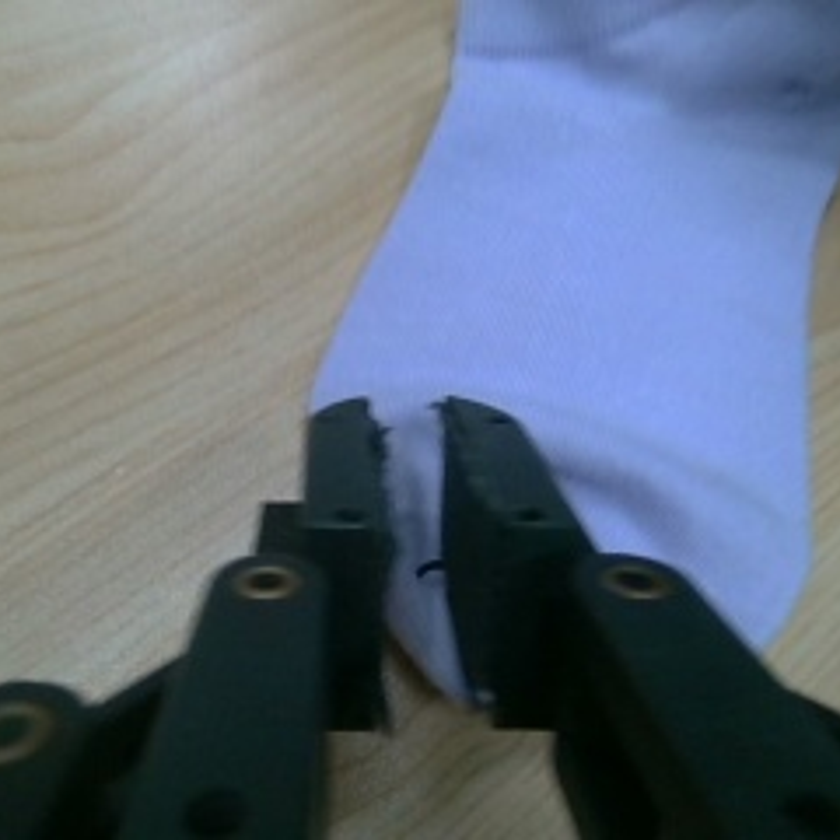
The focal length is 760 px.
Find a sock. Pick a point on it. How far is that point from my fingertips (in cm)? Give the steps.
Where the fingertips would meet: at (394, 470), depth ≈ 11.4 cm
Sock: at (582, 288), depth ≈ 14.2 cm
Forward = object depth - fingertip depth = 14.2 - 11.4 = 2.8 cm
Right of the fingertips ≈ 3.8 cm
Down from the fingertips ≈ -3.2 cm
Straight-line distance = √(forward² + right² + down²) = √(2.8² + 3.8² + (-3.2)²) = 5.7 cm
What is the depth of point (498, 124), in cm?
16.3
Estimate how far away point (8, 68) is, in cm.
16.3
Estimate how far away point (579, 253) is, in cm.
14.6
